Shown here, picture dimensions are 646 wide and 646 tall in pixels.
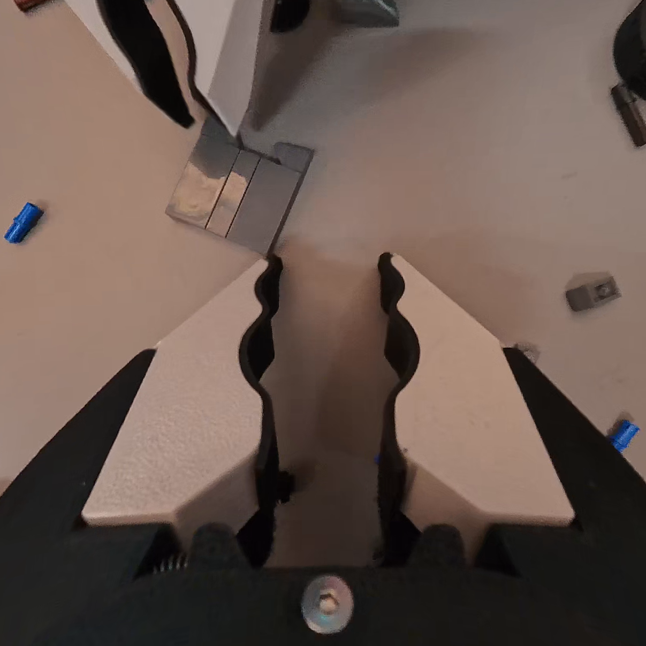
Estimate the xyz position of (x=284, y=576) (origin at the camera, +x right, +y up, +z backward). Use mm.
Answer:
(-4, -30, -53)

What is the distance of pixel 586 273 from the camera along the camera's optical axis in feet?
0.502

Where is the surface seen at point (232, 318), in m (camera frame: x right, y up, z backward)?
(-0.021, 0.002, -0.103)

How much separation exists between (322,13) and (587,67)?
103 mm

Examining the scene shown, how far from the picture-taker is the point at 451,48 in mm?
159

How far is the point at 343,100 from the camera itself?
0.160m

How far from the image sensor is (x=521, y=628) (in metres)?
0.048

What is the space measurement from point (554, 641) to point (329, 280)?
0.401 ft

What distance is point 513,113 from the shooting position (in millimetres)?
157

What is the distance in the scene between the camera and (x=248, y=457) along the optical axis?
2.80 inches

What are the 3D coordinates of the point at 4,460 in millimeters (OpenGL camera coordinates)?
(-112, -48, -157)

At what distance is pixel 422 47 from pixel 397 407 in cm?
14.7

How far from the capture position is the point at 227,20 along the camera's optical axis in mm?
96

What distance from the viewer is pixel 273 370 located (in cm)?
15.6

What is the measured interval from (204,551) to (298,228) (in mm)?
119

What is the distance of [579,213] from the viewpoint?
154 millimetres
